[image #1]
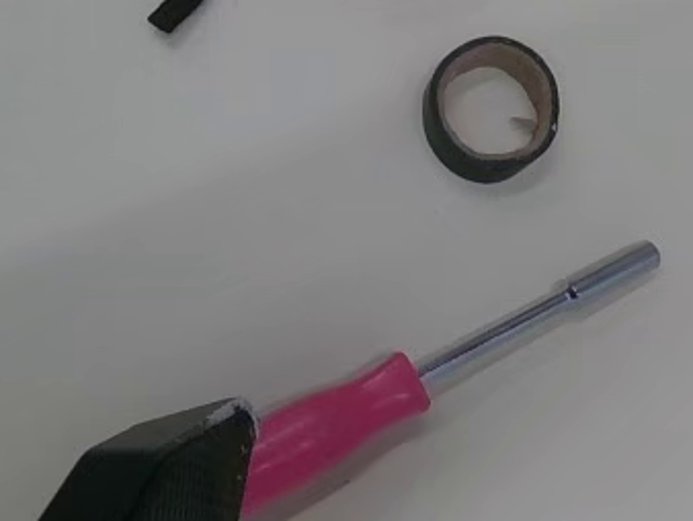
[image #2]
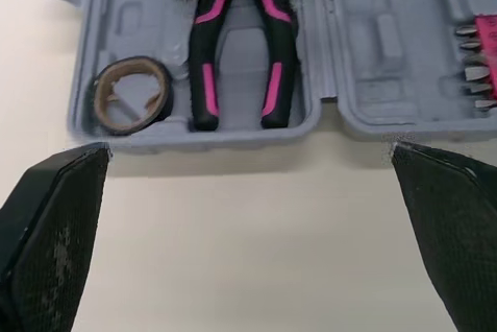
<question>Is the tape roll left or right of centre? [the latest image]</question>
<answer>left</answer>
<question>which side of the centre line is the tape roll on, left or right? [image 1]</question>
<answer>right</answer>
